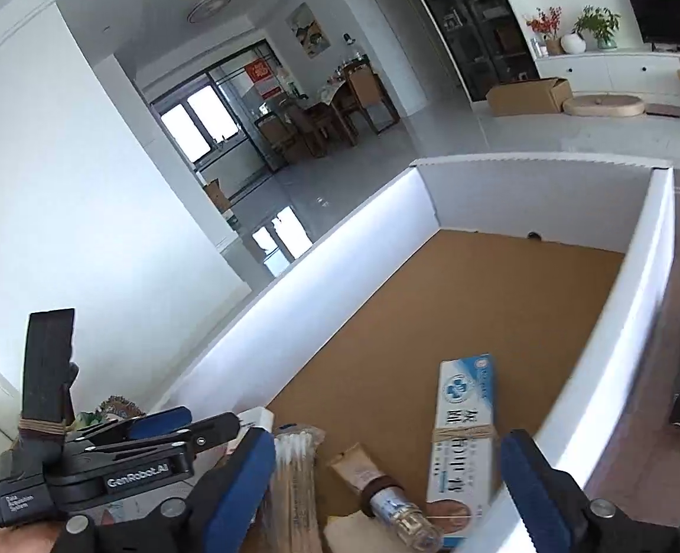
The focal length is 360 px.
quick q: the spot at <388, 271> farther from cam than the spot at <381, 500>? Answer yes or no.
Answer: yes
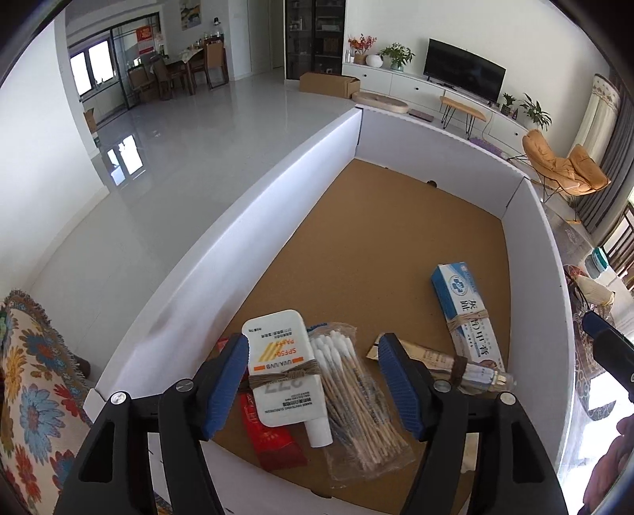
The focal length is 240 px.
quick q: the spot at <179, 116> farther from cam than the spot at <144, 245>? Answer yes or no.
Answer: yes
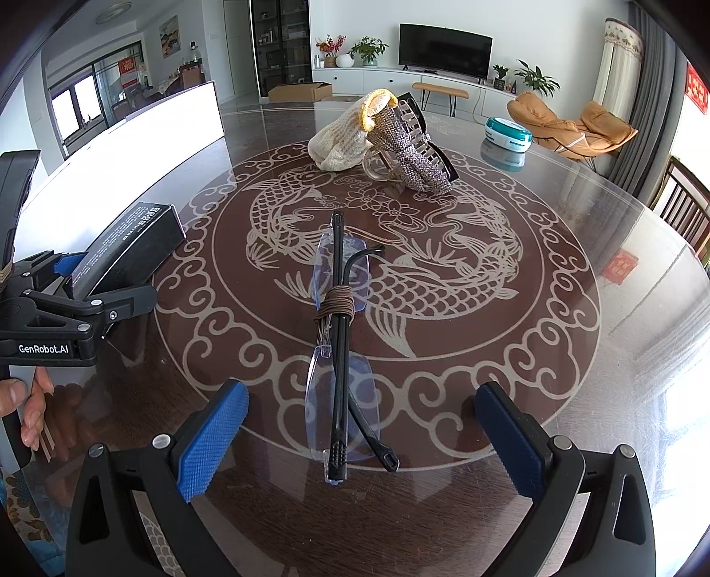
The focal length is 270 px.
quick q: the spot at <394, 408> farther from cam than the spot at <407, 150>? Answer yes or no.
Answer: no
